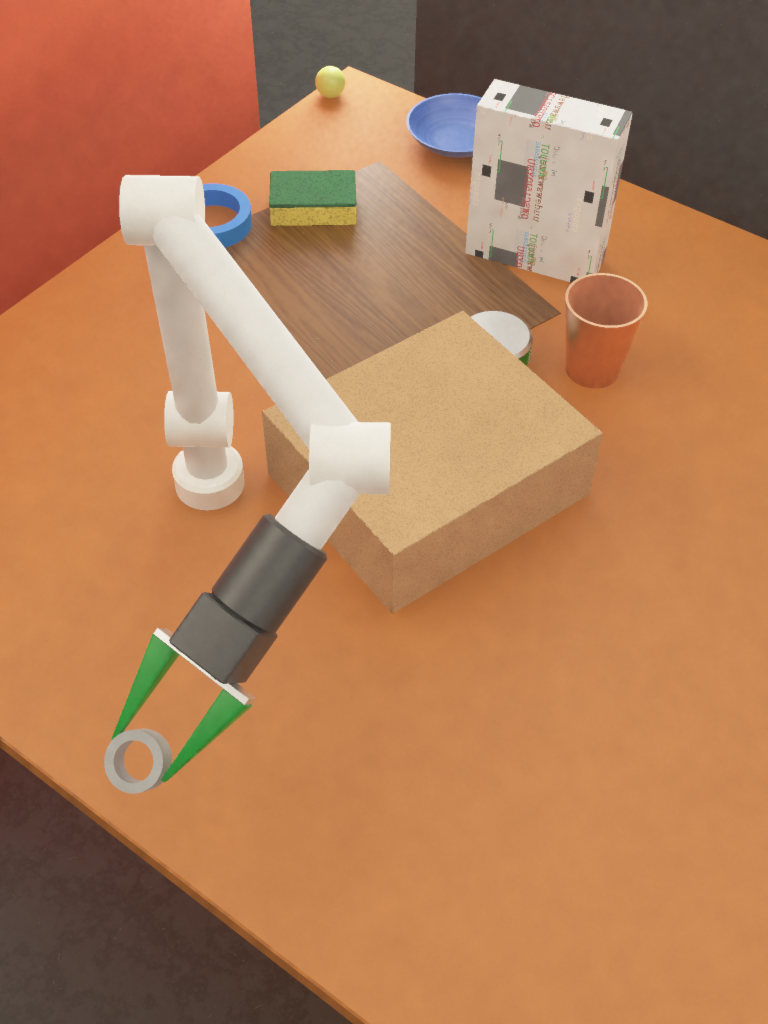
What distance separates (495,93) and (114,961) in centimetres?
135.2

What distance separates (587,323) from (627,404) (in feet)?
0.392

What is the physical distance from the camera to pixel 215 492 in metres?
1.206

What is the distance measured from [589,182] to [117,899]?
128.5cm

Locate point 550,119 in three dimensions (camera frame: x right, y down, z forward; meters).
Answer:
(0.183, -0.431, 1.311)

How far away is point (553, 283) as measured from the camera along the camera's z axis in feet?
4.783

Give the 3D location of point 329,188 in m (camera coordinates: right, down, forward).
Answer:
(-0.069, -0.411, 1.514)

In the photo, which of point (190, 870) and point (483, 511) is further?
point (483, 511)

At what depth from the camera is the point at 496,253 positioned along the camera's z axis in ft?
4.820

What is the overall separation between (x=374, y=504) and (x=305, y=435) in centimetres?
22.6

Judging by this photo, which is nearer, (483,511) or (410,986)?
(410,986)

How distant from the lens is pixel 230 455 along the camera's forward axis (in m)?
1.231

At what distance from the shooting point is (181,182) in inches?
37.31

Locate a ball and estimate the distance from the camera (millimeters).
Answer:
[330, 82], 1673 millimeters

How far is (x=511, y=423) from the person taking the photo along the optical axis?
1180 millimetres

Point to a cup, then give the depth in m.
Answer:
[596, 343], 1.281 m

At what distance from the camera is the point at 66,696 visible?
1092 millimetres

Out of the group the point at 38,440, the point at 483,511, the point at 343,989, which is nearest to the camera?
the point at 343,989

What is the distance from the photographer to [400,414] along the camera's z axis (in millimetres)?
1186
